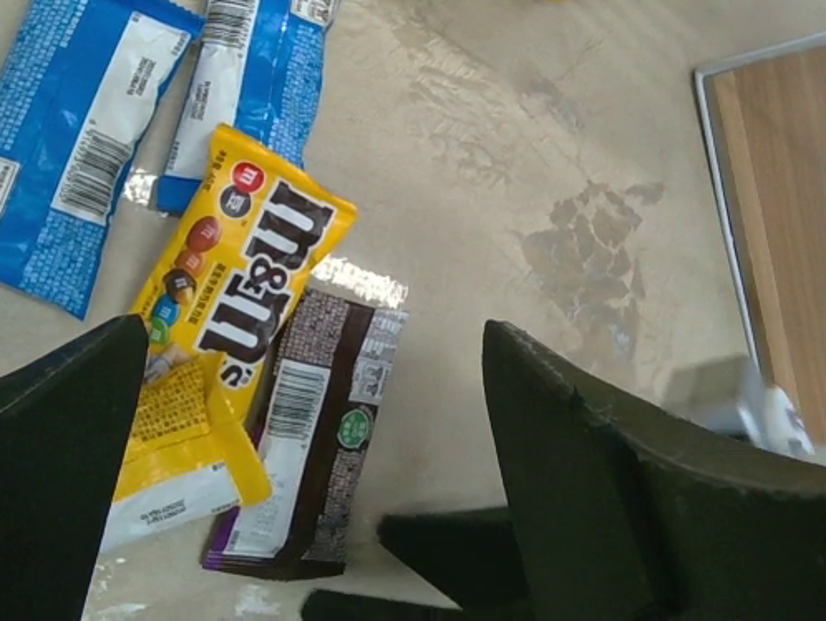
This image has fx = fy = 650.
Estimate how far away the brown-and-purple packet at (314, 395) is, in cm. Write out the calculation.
Real size ≈ 12.4 cm
Endpoints: (269, 579), (339, 297)
Apparent size = sqrt((339 - 269)^2 + (579 - 297)^2) = 291 px
Distance = focal length * real size / apparent size = 650 * 12.4 / 291 = 27.7 cm
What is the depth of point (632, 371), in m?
0.37
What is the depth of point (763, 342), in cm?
41.4
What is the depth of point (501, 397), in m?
0.13
